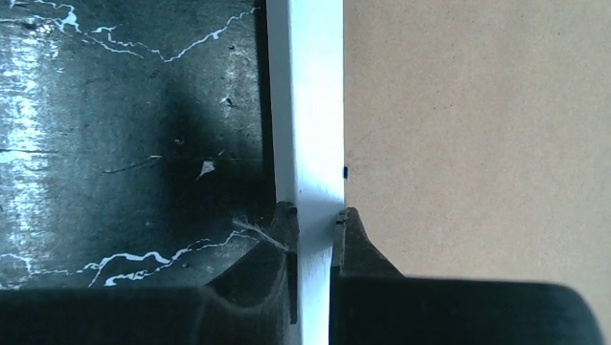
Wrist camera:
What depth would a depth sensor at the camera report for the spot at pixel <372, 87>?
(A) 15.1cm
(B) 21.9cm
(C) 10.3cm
A
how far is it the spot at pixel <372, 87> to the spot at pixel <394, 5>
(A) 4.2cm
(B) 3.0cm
B
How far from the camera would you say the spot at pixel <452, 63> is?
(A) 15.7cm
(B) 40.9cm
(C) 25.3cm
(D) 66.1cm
A
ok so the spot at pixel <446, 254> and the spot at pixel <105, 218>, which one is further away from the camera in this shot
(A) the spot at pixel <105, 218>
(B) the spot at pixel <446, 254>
B
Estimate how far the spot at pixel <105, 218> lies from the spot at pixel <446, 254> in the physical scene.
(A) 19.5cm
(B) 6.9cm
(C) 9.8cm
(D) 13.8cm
D
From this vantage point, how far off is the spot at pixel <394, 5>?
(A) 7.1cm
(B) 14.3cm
B
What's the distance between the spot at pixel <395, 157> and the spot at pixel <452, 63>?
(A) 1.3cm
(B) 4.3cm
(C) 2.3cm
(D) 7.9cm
B
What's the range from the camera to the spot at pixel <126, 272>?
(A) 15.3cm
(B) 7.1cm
A
